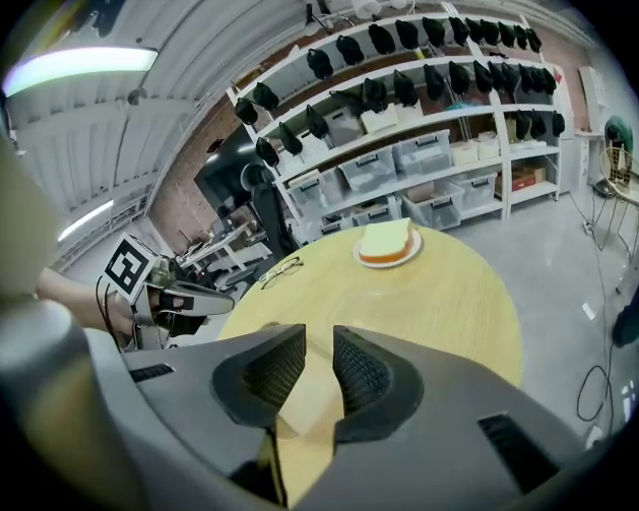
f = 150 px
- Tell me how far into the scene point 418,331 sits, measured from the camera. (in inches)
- It's 6.6 in away.
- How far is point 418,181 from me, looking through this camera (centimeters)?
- 99.4 cm, roughly.
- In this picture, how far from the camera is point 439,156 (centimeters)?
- Estimated at 84.8 cm.
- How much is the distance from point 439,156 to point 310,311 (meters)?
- Just about 1.353 m.
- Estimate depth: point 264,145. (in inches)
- It's 40.1 in away.
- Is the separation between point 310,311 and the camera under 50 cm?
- Yes
